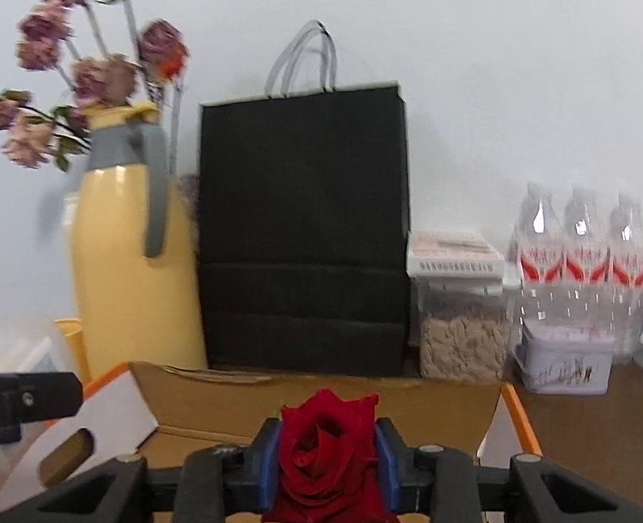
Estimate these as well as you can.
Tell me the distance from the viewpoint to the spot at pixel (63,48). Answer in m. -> 0.681 m
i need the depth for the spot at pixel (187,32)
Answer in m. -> 0.615 m
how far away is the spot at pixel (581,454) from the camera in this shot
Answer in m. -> 0.311 m
